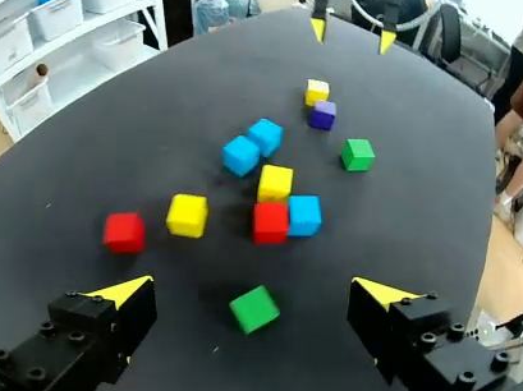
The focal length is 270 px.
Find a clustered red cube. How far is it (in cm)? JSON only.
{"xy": [271, 221], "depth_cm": 25.4}
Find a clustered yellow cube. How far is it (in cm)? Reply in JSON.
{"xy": [276, 182], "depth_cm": 28.1}
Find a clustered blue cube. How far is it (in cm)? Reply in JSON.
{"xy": [306, 214], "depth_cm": 26.0}
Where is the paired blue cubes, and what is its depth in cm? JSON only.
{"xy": [242, 155], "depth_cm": 30.0}
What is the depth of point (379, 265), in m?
0.259
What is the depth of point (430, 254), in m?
0.264
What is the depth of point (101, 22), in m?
1.141
